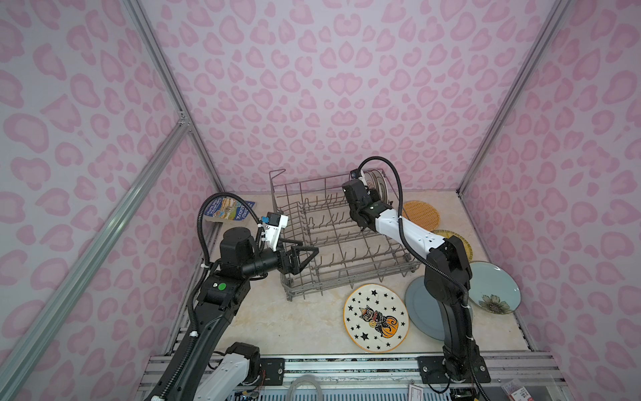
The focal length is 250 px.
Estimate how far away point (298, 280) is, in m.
0.903
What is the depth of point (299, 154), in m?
1.104
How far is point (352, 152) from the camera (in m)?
1.094
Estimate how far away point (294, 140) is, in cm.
104.8
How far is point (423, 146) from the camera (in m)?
1.076
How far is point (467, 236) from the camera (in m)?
1.058
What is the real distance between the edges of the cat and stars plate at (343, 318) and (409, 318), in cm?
22.2
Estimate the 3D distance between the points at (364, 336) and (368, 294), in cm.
13.8
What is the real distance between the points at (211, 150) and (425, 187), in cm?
101.8
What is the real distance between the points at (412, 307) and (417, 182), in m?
0.617
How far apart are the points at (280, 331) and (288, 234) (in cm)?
36.5
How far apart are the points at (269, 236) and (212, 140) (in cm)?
65.0
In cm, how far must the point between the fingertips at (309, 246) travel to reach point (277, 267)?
10.6
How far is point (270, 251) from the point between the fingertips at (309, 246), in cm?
11.4
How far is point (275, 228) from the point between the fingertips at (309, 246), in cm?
11.5
